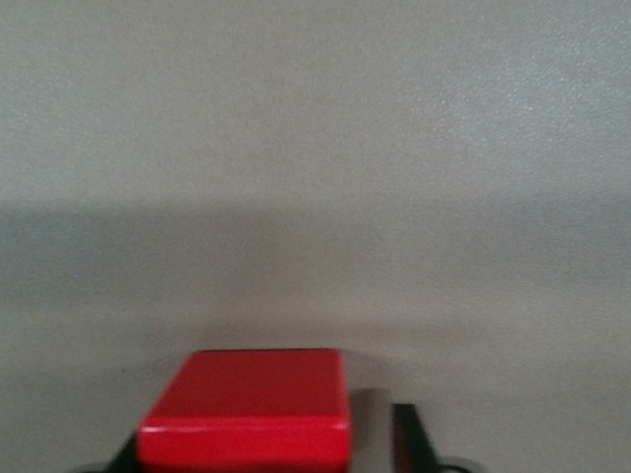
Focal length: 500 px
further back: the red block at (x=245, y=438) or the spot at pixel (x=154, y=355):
spot at pixel (x=154, y=355)
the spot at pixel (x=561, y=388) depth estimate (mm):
163
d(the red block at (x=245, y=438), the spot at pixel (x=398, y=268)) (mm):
70
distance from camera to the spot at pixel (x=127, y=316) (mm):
158
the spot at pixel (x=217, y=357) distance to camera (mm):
154
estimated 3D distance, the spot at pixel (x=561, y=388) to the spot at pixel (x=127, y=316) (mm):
142
